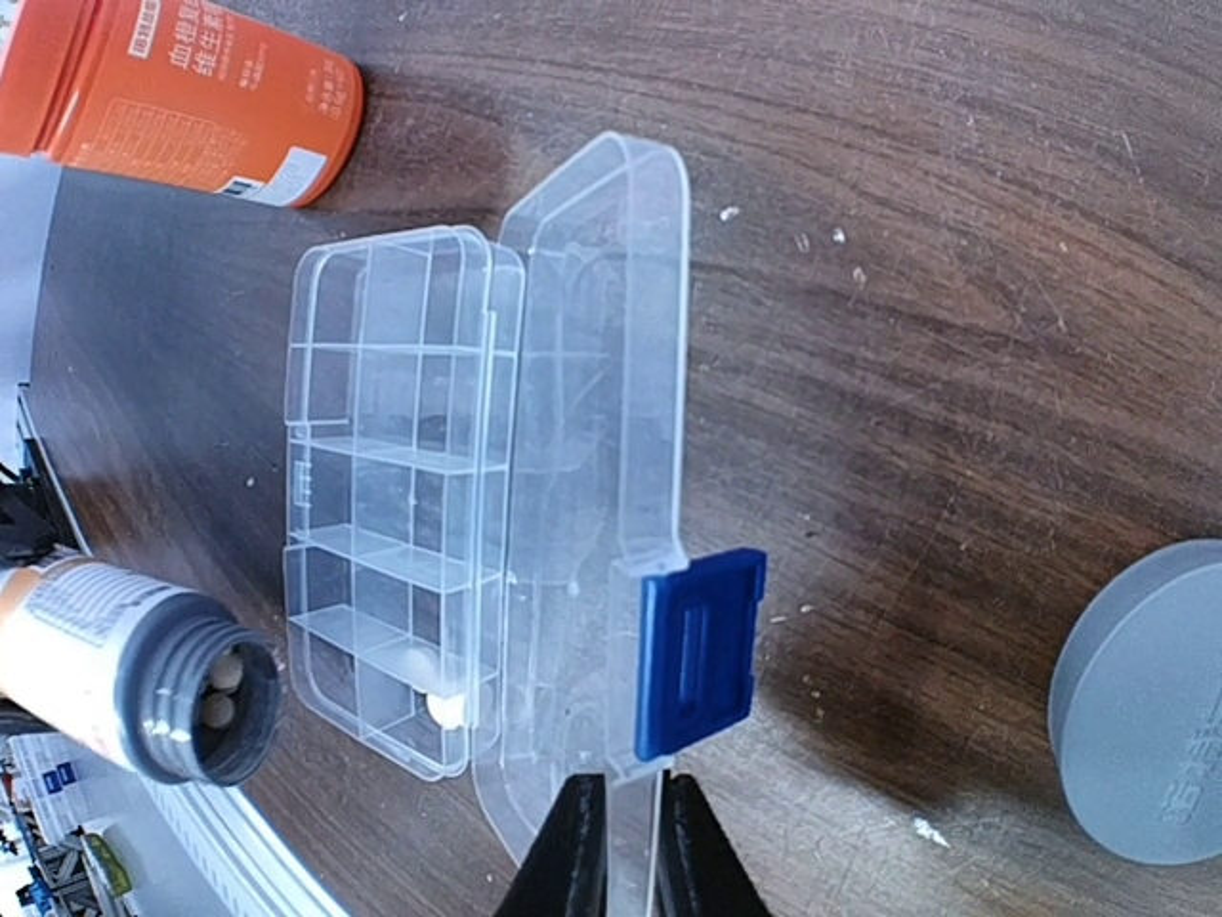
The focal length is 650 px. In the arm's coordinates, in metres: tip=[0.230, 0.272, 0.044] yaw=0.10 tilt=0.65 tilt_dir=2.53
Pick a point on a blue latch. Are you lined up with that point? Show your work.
Blue latch: pixel (697, 650)
Where the gripper would land if lowered vertically: (630, 800)
Gap right in the picture ≈ 0.014 m
Gap up in the picture ≈ 0.031 m
Picture right, in the arm's axes = (cos(yaw), sin(yaw)) = (cos(0.10), sin(0.10)) = (0.995, 0.100)
Picture up, in the arm's axes = (-sin(yaw), cos(yaw)) = (-0.100, 0.995)
Move = gap right × picture right + gap up × picture up = 0.014 × (0.995, 0.100) + 0.031 × (-0.100, 0.995) = (0.011, 0.032) m
New position = tip + move = (0.230, 0.272) + (0.011, 0.032) = (0.241, 0.304) m
Distance to move = √(0.011² + 0.032²) = 0.034 m
Lined up (within 0.02 m)? 0.034 ≥ 0.02, so no
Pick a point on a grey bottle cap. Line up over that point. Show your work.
Grey bottle cap: pixel (1148, 707)
Where the gripper would land if lowered vertically: (630, 800)
Gap right in the picture ≈ 0.076 m
Gap up in the picture ≈ 0.017 m
Picture right, in the arm's axes = (cos(yaw), sin(yaw)) = (cos(0.10), sin(0.10)) = (0.995, 0.100)
Picture up, in the arm's axes = (-sin(yaw), cos(yaw)) = (-0.100, 0.995)
Move = gap right × picture right + gap up × picture up = 0.076 × (0.995, 0.100) + 0.017 × (-0.100, 0.995) = (0.074, 0.025) m
New position = tip + move = (0.230, 0.272) + (0.074, 0.025) = (0.304, 0.297) m
Distance to move = √(0.074² + 0.025²) = 0.078 m
Lined up before moving (within 0.02 m)? 0.078 ≥ 0.02, so no
